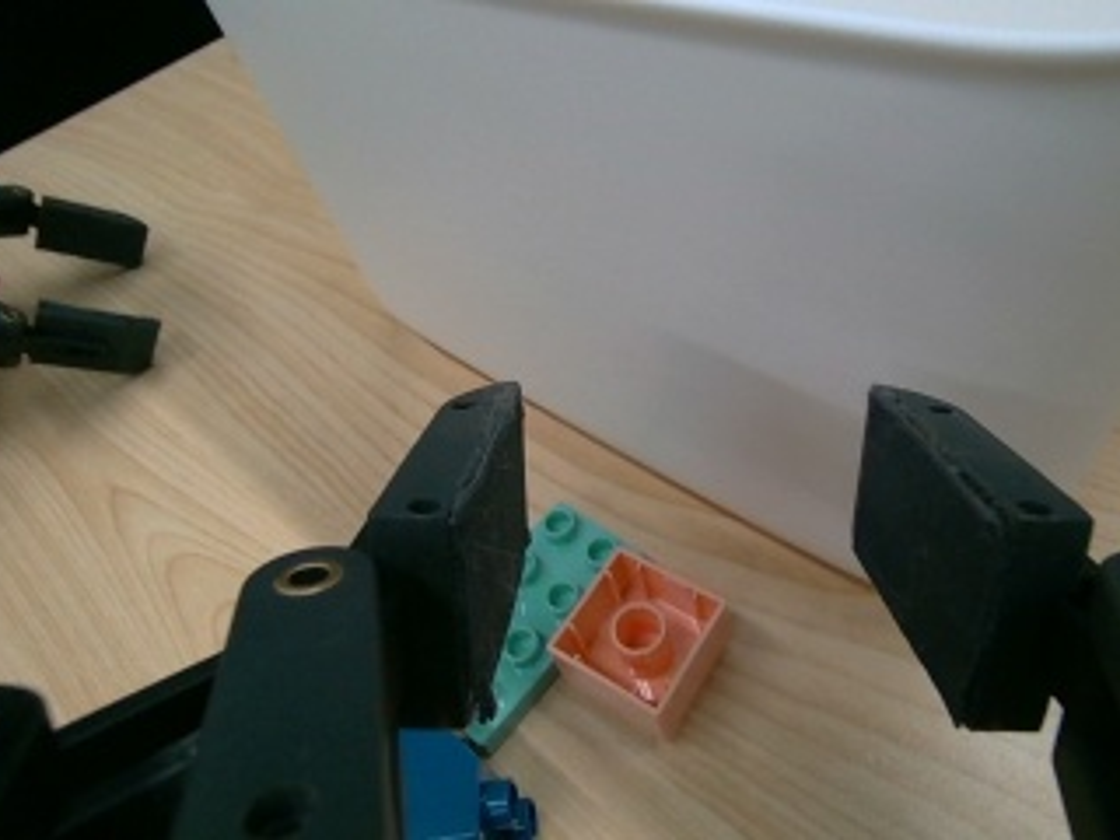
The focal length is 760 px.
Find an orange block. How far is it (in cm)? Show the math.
Location: (645, 631)
Opposite edges: (578, 604), (705, 677)
Apparent size = √((705 - 578)² + (677 - 604)²) = 146 px
True size ≈ 3.5 cm
Depth = focal length · true size / apparent size = 760 · 3.5 / 146 = 18.2 cm
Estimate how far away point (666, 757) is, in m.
0.182
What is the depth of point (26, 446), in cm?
28.7
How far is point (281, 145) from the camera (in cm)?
40.8
